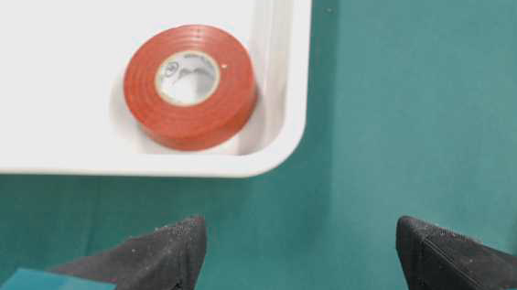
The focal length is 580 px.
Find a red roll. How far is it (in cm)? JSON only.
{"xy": [189, 86], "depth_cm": 33.9}
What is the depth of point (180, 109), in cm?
31.2
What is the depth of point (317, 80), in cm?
33.7
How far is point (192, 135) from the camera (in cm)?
30.7
